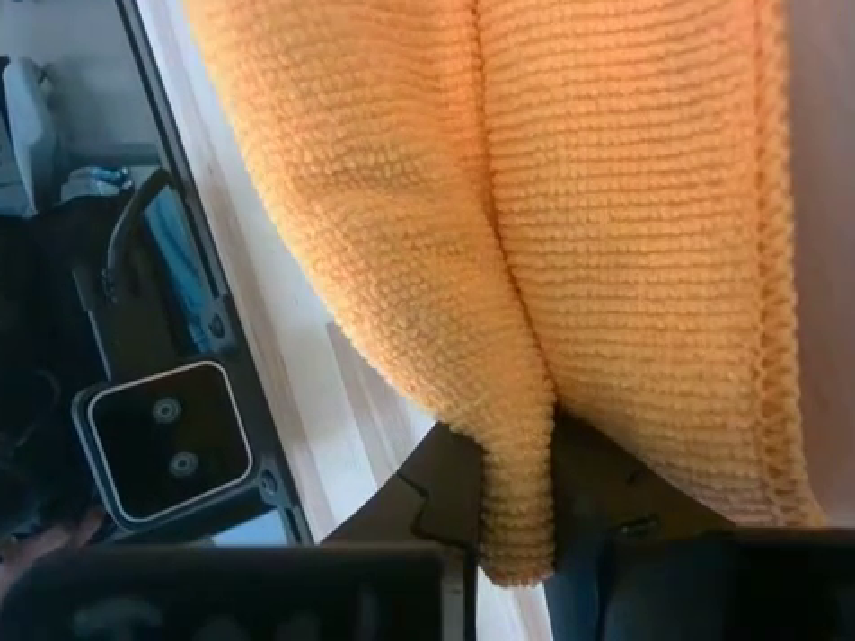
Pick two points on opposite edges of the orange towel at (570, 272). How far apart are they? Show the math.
Actual size: about 6.1 cm
Opposite edges: (318, 291), (791, 256)
Size in the image = sqrt((791 - 318)^2 + (291 - 256)^2) = 474 px
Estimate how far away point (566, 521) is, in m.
0.078
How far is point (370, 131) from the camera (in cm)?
8.3
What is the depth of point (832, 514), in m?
0.072
